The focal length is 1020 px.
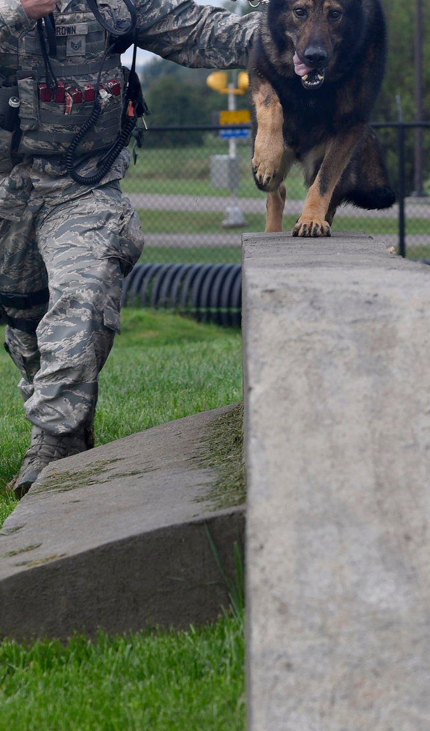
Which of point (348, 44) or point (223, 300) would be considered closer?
point (348, 44)

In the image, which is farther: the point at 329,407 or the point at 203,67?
the point at 203,67

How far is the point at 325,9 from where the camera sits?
4287 millimetres

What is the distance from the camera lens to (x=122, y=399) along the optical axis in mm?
6057

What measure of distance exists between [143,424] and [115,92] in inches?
66.1

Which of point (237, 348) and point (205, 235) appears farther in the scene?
point (205, 235)

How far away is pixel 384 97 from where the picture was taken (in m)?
30.1

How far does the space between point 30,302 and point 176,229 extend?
1552 centimetres

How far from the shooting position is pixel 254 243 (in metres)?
4.08

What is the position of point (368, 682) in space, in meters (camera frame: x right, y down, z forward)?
(0.28, 0.57, 1.86)

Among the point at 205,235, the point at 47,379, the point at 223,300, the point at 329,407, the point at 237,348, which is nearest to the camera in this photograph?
the point at 329,407

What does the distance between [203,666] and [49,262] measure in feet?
7.30

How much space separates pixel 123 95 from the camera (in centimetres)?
463

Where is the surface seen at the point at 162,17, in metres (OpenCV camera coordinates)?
(-0.24, -1.59, 4.67)

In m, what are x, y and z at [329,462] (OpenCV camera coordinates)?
(0.23, 0.19, 2.06)

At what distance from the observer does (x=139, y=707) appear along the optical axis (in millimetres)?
2351

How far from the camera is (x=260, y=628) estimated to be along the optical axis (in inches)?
75.3

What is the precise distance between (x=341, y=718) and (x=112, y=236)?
2850mm

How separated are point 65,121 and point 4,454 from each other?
5.25 ft

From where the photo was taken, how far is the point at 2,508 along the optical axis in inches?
160

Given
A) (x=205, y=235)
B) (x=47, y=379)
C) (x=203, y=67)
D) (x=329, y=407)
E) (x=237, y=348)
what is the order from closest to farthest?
1. (x=329, y=407)
2. (x=47, y=379)
3. (x=203, y=67)
4. (x=237, y=348)
5. (x=205, y=235)

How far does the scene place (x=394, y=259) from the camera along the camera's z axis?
10.1 ft

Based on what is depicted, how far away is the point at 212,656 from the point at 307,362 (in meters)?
0.84
